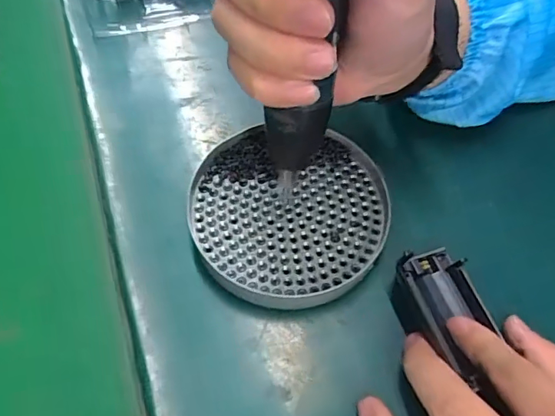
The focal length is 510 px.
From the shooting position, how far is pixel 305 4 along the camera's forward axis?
19.2cm

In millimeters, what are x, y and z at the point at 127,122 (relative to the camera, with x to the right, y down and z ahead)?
(-99, -57, 341)

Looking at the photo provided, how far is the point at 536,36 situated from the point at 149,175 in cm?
24.6

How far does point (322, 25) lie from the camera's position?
0.645ft

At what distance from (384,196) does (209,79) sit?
0.501 ft

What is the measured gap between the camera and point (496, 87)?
0.301 meters

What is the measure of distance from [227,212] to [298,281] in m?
0.058

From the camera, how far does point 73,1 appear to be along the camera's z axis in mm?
397

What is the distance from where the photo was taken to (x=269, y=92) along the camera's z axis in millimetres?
219

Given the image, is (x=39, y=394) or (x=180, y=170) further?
(x=180, y=170)

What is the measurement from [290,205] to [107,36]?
0.649 feet

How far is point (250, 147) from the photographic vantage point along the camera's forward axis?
0.318 m

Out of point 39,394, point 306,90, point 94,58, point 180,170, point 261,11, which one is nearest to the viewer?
point 261,11

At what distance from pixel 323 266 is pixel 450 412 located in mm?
99

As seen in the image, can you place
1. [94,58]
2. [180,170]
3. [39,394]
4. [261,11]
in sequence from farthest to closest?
1. [94,58]
2. [180,170]
3. [39,394]
4. [261,11]

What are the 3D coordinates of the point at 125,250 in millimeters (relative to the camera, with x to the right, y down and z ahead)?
(-87, 25, 297)

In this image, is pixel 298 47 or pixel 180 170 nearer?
pixel 298 47

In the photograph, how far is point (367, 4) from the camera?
203mm

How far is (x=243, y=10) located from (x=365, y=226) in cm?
14.6

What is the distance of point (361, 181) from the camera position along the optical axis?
31.3cm

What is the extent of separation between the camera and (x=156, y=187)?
0.317 metres

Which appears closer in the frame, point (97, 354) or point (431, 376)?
point (431, 376)

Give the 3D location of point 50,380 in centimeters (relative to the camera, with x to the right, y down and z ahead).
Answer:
(-12.3, 9.3, 28.0)
